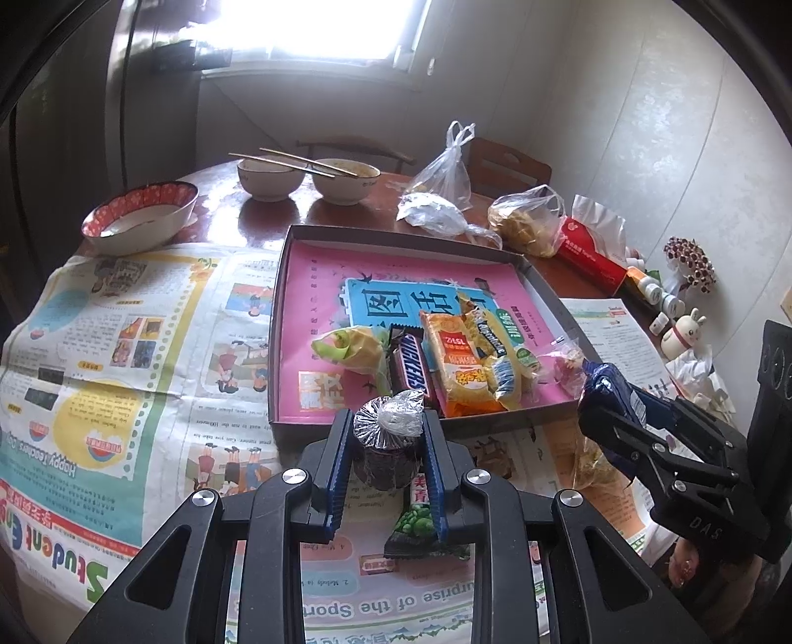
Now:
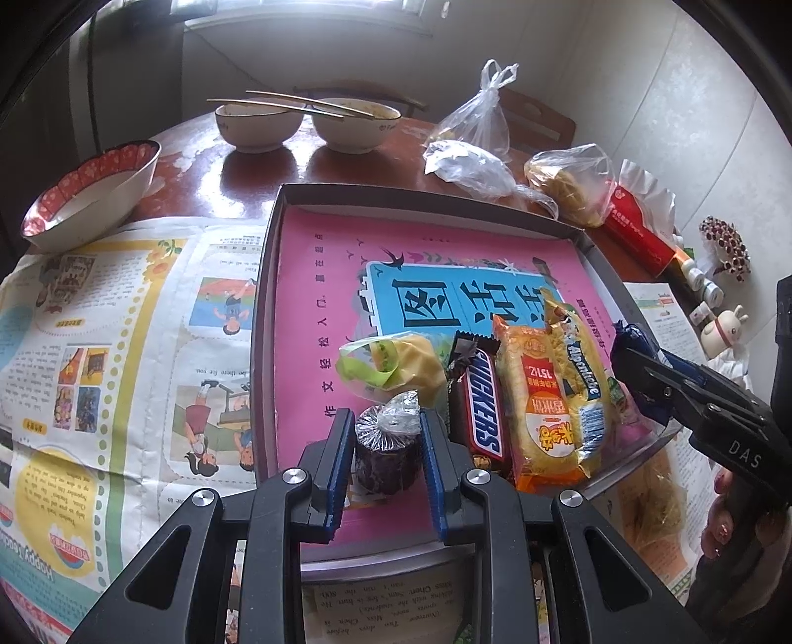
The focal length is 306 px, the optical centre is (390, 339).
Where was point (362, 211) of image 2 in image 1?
[345, 246]
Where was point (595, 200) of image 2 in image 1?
[546, 233]
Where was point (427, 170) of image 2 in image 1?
[398, 217]
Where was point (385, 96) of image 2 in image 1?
[375, 151]
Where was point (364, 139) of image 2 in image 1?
[351, 193]
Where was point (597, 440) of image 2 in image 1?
[509, 383]
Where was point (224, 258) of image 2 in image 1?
[249, 272]
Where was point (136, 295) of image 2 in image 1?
[185, 289]
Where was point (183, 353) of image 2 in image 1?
[220, 324]
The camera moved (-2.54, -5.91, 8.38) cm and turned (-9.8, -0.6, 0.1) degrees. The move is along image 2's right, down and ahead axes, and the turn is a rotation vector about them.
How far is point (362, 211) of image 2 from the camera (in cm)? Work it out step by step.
In image 1: (345, 246)
Lens distortion: too large to triangulate
Estimated depth ≈ 22.2 cm
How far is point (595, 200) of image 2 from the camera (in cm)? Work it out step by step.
In image 1: (546, 233)
Lens distortion: too large to triangulate
Estimated depth ≈ 35.6 cm
